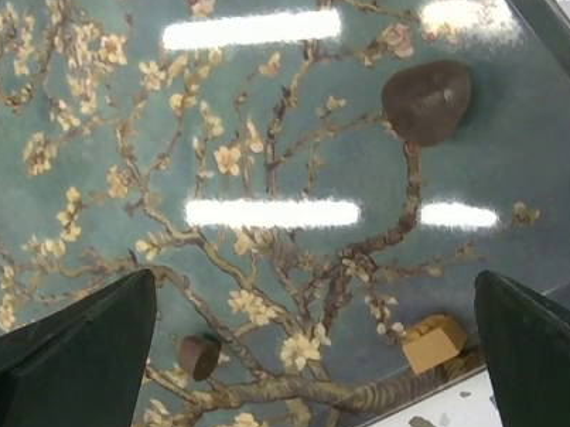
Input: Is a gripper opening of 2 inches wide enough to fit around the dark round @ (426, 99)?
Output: yep
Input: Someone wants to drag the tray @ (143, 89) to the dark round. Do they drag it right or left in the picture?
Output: right
